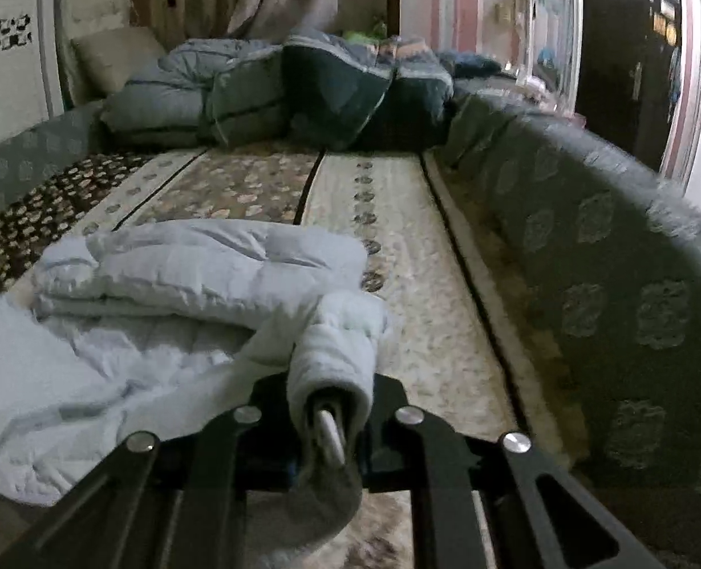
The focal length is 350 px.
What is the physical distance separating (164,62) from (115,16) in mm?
949

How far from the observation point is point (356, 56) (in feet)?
3.557

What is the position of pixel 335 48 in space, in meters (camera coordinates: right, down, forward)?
(-0.037, -0.772, 0.972)

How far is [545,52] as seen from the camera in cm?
168.1

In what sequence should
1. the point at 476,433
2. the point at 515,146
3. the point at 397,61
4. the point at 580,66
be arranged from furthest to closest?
1. the point at 580,66
2. the point at 397,61
3. the point at 515,146
4. the point at 476,433

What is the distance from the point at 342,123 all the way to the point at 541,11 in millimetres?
1852

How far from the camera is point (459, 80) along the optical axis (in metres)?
1.145

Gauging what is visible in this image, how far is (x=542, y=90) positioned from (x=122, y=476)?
2.016m

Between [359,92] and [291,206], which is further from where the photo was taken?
[359,92]

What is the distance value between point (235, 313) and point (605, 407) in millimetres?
412

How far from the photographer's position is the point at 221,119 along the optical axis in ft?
3.579

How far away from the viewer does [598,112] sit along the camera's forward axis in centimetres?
199.5

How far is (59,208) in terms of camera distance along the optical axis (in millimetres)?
767

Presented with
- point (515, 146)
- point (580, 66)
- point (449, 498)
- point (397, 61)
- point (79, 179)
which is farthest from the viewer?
point (580, 66)

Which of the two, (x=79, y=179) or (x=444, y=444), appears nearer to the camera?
(x=444, y=444)

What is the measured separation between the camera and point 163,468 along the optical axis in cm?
6.2

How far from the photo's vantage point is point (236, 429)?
0.238 ft

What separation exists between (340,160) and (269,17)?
4.335 feet

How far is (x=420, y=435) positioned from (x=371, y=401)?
0.015 metres

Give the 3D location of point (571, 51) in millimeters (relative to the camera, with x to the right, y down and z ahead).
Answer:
(1489, -1465, 1584)

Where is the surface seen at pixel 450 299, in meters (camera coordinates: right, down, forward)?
(0.149, 0.023, 0.511)

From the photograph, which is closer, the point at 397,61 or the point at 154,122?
the point at 154,122

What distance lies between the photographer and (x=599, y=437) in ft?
0.947
